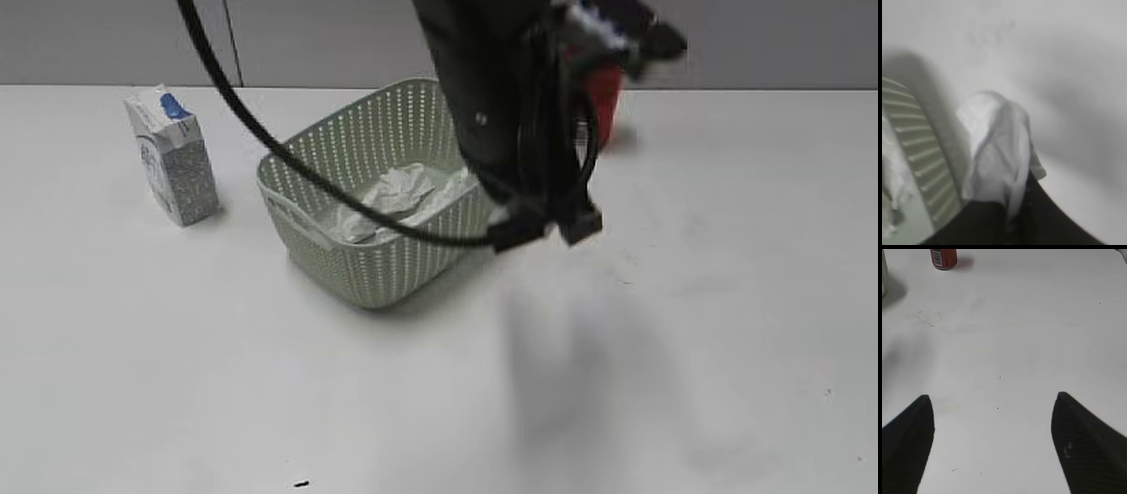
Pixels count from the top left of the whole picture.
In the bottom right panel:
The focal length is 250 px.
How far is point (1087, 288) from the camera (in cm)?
53.3
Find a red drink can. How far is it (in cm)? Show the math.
Location: (943, 257)
Edge pixels: (931, 259), (957, 259)
Span in the image = 957 - 931 = 26 px
Physical span ≈ 5.5 cm
Depth = focal length · physical span / span in the image = 250 · 5.5 / 26 = 52.9 cm
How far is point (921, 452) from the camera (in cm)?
10.2
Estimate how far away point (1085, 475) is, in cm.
8.6
